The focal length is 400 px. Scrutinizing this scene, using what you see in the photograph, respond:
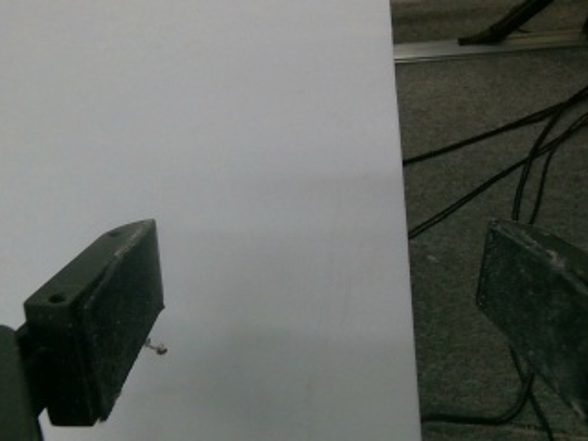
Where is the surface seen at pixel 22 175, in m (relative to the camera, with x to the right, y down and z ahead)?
(-0.117, -0.020, 0.170)

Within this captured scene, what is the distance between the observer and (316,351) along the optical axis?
107 mm

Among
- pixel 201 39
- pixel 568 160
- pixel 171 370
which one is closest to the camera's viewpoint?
pixel 171 370

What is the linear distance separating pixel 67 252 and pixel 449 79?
126.6cm

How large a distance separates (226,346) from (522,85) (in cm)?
128.8

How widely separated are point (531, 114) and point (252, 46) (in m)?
1.098

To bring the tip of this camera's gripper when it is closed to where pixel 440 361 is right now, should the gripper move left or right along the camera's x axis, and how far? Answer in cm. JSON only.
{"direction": "right", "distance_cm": 26.9}

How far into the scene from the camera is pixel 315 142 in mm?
152

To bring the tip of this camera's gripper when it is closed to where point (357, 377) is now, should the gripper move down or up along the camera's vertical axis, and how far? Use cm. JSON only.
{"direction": "down", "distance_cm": 3.4}

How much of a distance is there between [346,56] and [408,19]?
1.434m

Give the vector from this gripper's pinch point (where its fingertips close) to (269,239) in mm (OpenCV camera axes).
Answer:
(-15, 0, 18)

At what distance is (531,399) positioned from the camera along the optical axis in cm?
69.4

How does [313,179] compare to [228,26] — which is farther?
[228,26]

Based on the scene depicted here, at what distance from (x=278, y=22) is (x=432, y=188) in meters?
0.853

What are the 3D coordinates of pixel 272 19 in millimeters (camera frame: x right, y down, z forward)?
(-11, -106, 209)

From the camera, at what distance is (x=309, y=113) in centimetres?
16.2

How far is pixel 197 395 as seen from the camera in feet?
0.347

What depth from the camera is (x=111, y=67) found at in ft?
0.688

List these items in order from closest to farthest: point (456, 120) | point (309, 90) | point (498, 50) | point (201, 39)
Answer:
point (309, 90), point (201, 39), point (456, 120), point (498, 50)

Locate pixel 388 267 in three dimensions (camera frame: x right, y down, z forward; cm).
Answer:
(2.8, 1.4, 11.8)

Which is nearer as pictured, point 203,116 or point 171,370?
point 171,370

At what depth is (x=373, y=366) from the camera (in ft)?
0.339

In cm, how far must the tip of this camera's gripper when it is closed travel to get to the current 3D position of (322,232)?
1.7

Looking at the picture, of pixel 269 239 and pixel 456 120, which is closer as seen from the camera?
pixel 269 239

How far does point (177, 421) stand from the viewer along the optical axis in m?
0.103

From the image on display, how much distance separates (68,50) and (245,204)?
17.2 centimetres

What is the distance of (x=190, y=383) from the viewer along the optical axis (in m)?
0.108
